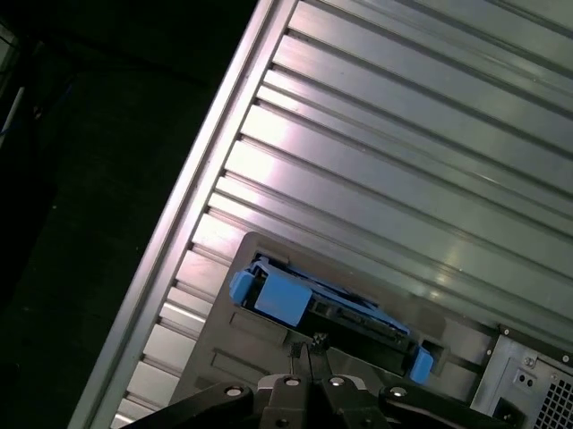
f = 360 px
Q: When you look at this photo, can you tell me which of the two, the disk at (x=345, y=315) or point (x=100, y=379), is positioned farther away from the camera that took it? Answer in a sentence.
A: Between the disk at (x=345, y=315) and point (x=100, y=379), the greater distance from the camera belongs to point (x=100, y=379).
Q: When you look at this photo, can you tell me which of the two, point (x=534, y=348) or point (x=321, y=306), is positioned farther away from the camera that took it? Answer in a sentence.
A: Between point (x=534, y=348) and point (x=321, y=306), the greater distance from the camera belongs to point (x=534, y=348).
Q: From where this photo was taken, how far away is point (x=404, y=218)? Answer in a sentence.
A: Along the camera's viewing axis, point (x=404, y=218) is 0.355 metres out.
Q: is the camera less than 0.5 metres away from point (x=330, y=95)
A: yep
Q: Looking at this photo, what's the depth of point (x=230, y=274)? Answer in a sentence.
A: Point (x=230, y=274) lies at roughly 0.343 metres from the camera.
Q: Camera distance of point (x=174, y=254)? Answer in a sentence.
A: Point (x=174, y=254) appears at a camera distance of 0.350 metres.
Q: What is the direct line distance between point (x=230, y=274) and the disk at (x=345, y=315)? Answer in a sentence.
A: Measured in 3D, the distance from point (x=230, y=274) to the disk at (x=345, y=315) is 0.169 metres.
